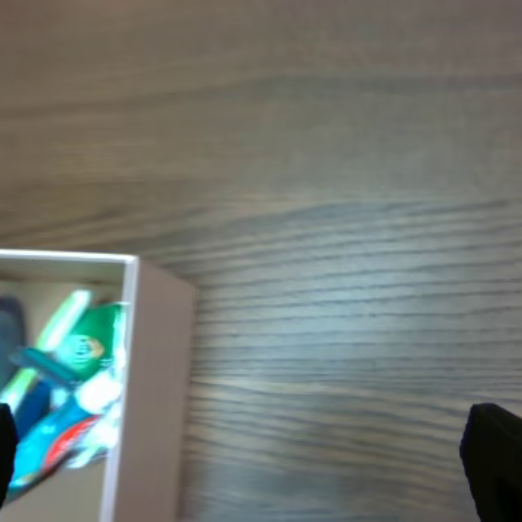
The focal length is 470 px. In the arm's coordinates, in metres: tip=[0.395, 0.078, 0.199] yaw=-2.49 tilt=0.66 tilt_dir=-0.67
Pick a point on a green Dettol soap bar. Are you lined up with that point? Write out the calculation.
Green Dettol soap bar: at (86, 347)
Spot straight below the gripper: (295, 382)
Error right in the image ≈ -0.130 m
Error up in the image ≈ 0.020 m
Image right, in the arm's axes = (cos(yaw), sin(yaw)) = (cos(-2.49), sin(-2.49)) = (-0.795, -0.606)
Image up, in the arm's axes = (-sin(yaw), cos(yaw)) = (0.606, -0.795)
Move = error right · image right + error up · image up = -0.130 · (-0.795, -0.606) + 0.020 · (0.606, -0.795) = (0.115, 0.063) m
Goal = tip + move = (0.395, 0.078) + (0.115, 0.063) = (0.510, 0.141) m
Distance to move = √(0.115² + 0.063²) = 0.131 m
Lined up (within 0.02 m)? 0.131 ≥ 0.02, so no
